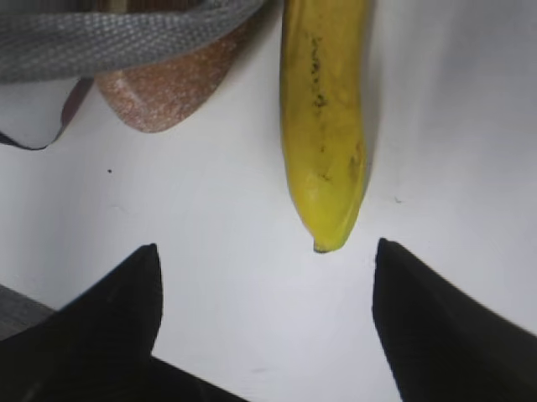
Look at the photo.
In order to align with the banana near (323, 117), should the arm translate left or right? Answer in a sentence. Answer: For alignment with the banana near (323, 117), the direction of travel is right.
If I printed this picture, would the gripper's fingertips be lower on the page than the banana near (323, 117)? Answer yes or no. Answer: Yes.
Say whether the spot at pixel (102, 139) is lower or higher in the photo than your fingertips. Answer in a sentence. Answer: In the photo, the spot at pixel (102, 139) appears higher than the fingertips.
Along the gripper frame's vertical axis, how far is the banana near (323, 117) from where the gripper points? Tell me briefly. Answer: You'd move 2.5 cm up.
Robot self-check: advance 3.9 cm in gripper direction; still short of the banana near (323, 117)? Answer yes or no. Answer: yes
